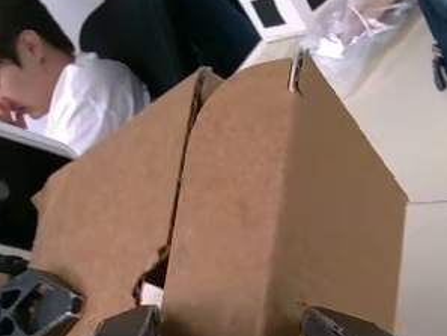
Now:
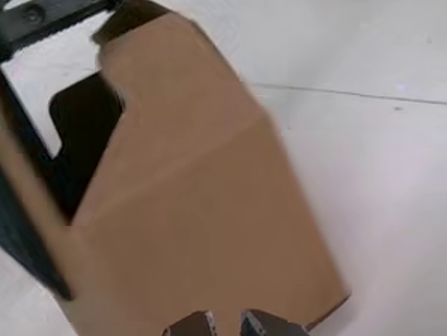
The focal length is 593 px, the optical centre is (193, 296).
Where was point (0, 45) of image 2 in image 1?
moved
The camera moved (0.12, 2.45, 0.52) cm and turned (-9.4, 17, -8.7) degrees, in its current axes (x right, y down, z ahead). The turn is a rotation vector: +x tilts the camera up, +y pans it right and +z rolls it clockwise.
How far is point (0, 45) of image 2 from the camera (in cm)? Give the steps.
In image 1: it moved, so can't triangulate
Depth ≈ 18.0 cm
